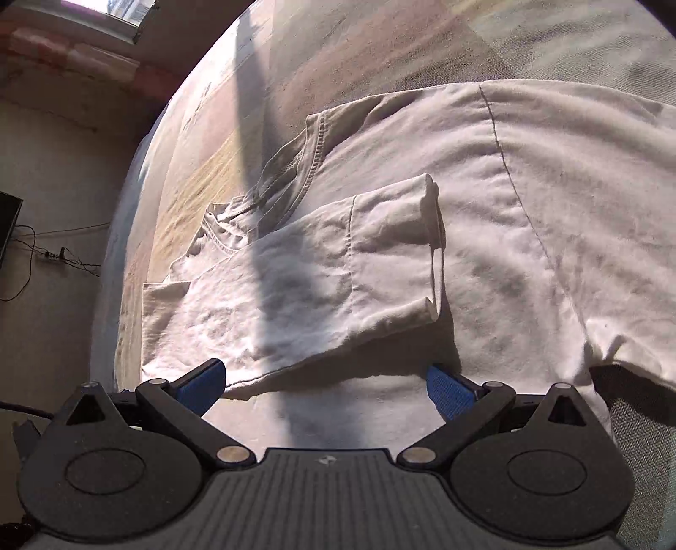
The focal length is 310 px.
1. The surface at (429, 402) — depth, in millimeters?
Approximately 140 mm.
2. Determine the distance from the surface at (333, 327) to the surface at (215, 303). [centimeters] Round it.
Approximately 16 cm.
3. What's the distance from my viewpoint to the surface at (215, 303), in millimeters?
Approximately 300 mm.
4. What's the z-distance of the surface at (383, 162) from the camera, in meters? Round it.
Approximately 0.19 m.
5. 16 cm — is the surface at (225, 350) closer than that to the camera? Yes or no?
No.
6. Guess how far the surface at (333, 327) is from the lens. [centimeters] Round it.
Approximately 18 cm.
